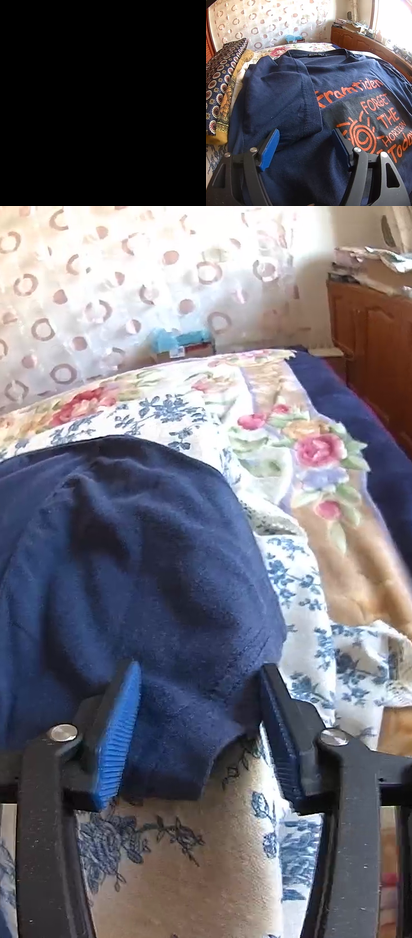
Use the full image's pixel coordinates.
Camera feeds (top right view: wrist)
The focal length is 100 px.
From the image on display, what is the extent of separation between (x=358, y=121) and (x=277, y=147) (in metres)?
0.123

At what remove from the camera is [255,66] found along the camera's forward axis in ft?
0.560

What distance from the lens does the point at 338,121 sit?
13.5 cm

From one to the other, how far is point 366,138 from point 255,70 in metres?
0.227

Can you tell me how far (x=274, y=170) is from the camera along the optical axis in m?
0.089

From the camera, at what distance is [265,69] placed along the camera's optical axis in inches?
7.06

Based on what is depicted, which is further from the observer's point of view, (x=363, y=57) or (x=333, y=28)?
(x=333, y=28)

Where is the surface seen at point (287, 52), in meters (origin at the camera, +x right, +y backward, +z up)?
(-0.060, -0.242, 0.141)

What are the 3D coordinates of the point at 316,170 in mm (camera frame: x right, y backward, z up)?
(9, -93, -77)

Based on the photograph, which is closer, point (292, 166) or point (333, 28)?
point (292, 166)

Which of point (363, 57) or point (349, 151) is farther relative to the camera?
point (363, 57)

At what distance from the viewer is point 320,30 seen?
5.324 ft

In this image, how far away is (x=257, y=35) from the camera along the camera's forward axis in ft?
4.189

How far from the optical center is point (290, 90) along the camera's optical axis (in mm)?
158

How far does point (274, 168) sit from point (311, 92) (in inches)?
5.12

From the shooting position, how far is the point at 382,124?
0.435 feet

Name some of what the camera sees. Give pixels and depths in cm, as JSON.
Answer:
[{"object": "navy T-shirt", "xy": [338, 79], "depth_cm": 20.2}]

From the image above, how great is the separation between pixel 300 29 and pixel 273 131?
204.6cm
